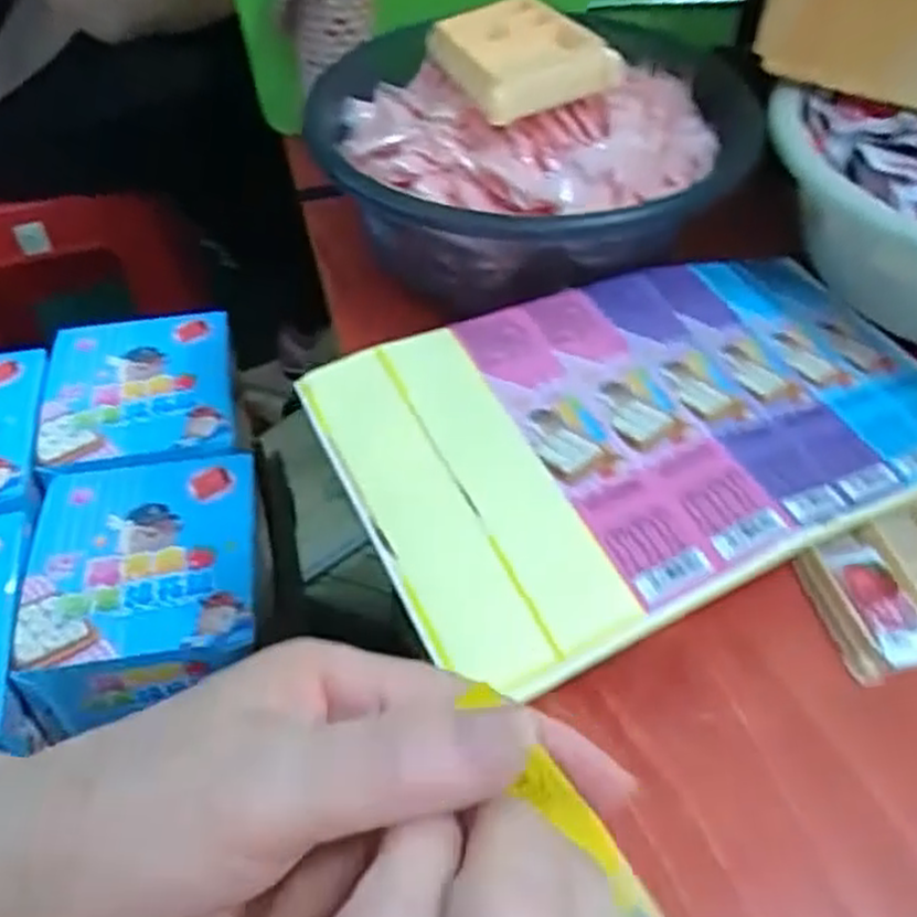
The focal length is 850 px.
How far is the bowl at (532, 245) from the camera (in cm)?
53.6
